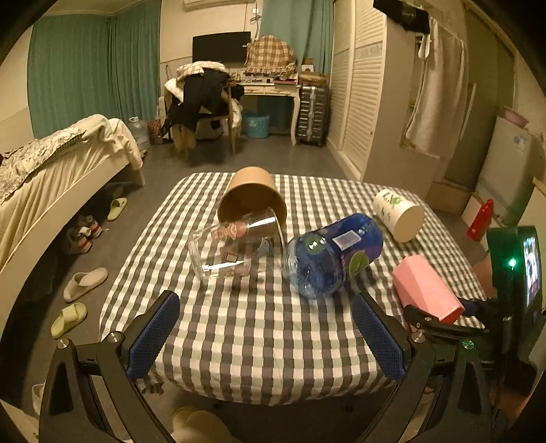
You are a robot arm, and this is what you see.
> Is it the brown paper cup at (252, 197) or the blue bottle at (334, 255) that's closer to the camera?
the blue bottle
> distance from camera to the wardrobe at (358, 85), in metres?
1.290 metres
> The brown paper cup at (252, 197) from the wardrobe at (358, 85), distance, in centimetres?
175.2 centimetres
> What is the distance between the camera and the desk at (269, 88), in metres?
1.843 metres
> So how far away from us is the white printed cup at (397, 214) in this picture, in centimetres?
27.3 centimetres
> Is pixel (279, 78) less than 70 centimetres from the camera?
no
